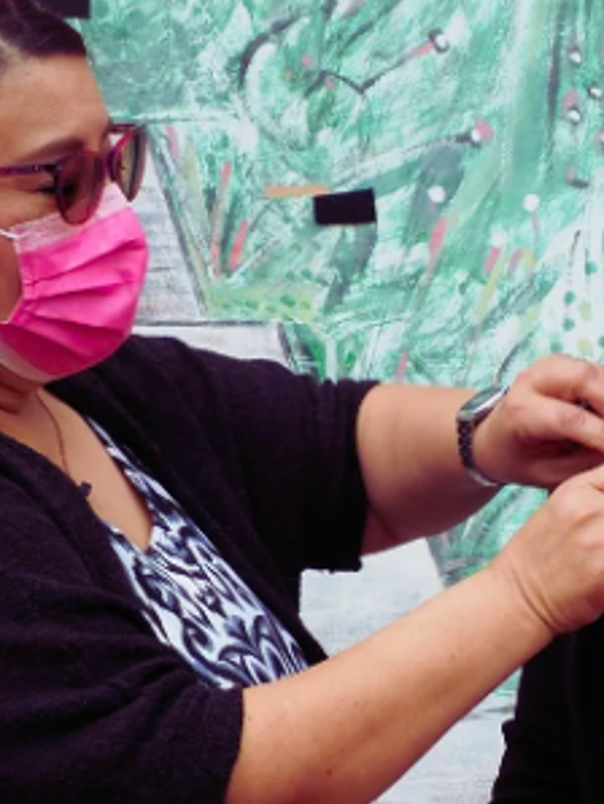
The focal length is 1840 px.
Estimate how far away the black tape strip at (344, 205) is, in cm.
364.1
